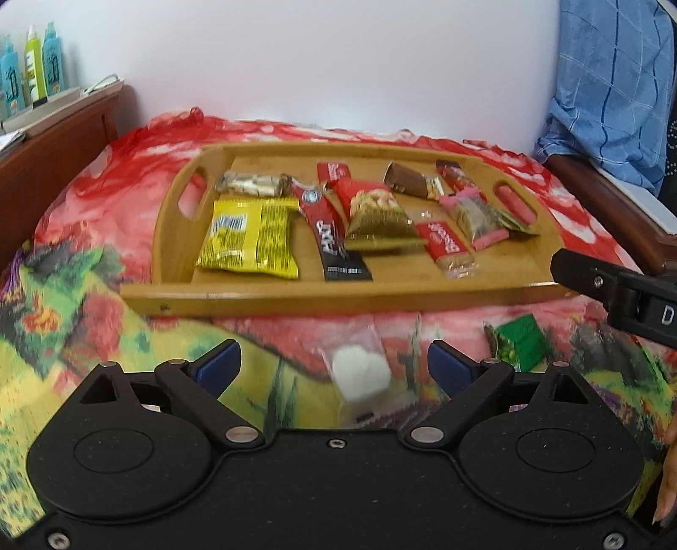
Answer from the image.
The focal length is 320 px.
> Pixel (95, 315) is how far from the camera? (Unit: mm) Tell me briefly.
Pixel (95, 315) lies at roughly 186 millimetres from the camera.
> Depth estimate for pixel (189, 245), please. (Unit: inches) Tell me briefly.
From where the picture was taken, pixel (189, 245) is about 8.8 inches away.
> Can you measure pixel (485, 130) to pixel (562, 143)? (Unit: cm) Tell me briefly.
Going straight from pixel (485, 130) to pixel (562, 143) covers 19.1 centimetres.
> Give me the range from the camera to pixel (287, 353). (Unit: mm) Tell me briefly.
Seen from the camera, pixel (287, 353) lies at a depth of 185 millimetres.
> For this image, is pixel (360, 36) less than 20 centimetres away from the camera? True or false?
False.
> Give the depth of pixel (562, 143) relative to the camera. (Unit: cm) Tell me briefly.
In camera coordinates, pixel (562, 143) has a depth of 54.2 centimetres.
